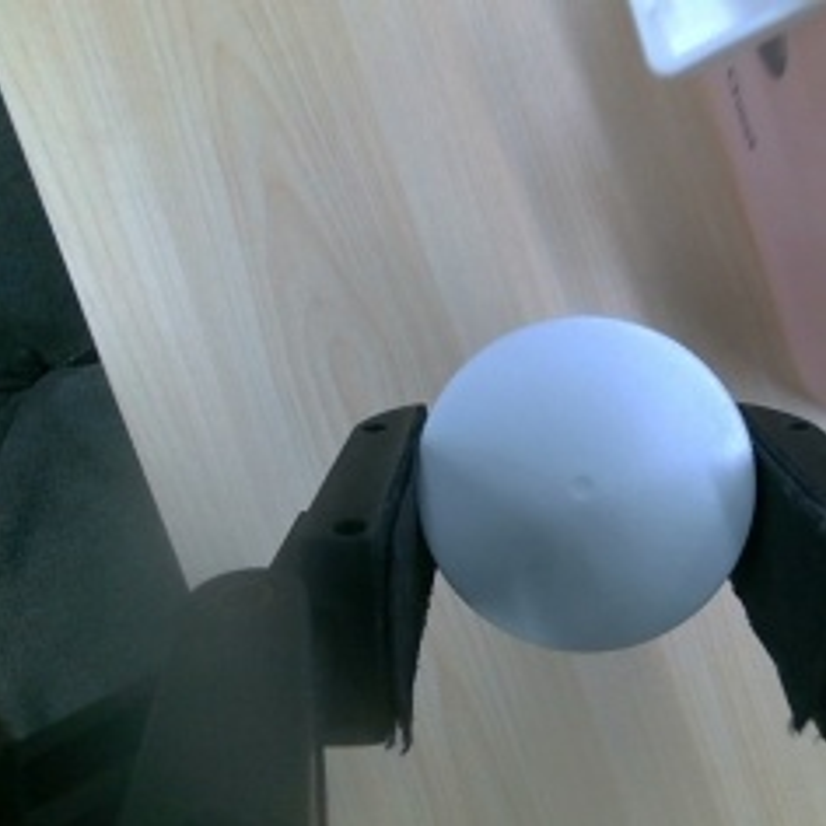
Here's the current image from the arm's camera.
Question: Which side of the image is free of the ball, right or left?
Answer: left

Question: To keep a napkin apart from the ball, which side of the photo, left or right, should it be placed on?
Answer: left

